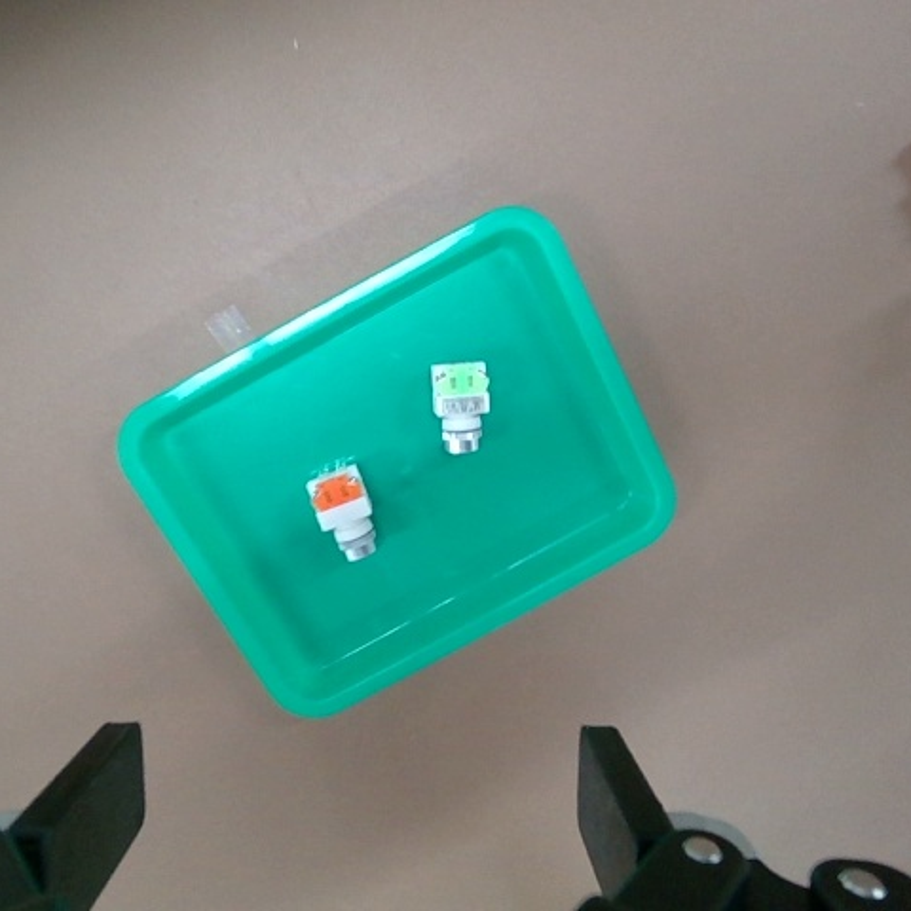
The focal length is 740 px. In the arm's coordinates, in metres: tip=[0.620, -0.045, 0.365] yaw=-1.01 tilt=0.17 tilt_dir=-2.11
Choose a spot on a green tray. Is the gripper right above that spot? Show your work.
Green tray: pixel (558, 570)
Spot straight below the gripper: (354, 426)
Error right in the image: about 0.147 m
Error up in the image: about -0.109 m
Image right, in the arm's axes = (cos(yaw), sin(yaw)) = (cos(-1.01), sin(-1.01)) = (0.532, -0.847)
Image up, in the arm's axes = (-sin(yaw), cos(yaw)) = (0.847, 0.532)
Move = error right * image right + error up * image up = 0.147 * (0.532, -0.847) + (-0.109) * (0.847, 0.532) = (-0.014, -0.182) m
Target = tip + move = (0.620, -0.045) + (-0.014, -0.182) = (0.606, -0.227) m
Distance to move = sqrt((-0.014)^2 + (-0.182)^2) = 0.183 m
Lined up (within 0.02 m)? 0.183 >= 0.02, so no
